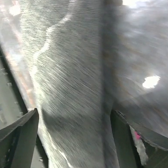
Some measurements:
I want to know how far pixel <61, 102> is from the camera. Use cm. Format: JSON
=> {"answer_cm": 12.1}
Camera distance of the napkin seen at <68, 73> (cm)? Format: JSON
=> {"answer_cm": 11.4}
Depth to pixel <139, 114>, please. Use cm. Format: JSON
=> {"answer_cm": 14.1}
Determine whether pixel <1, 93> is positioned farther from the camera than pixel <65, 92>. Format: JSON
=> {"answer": true}
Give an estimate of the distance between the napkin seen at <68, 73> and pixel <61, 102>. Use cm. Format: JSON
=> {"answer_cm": 2.2}
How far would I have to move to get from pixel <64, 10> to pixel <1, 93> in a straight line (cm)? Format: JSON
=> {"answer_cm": 22.6}
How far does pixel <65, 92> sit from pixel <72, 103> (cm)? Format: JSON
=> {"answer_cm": 1.0}
